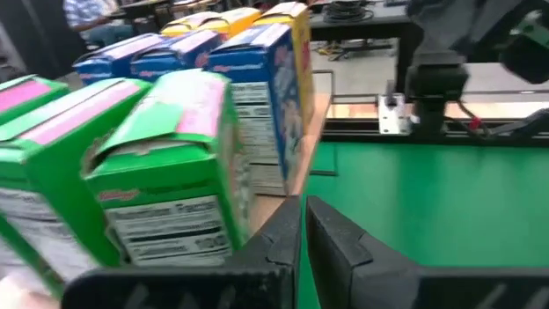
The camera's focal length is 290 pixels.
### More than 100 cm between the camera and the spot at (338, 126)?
no

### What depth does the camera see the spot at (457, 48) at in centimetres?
around 17.3 cm

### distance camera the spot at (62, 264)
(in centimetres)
around 13.5 cm

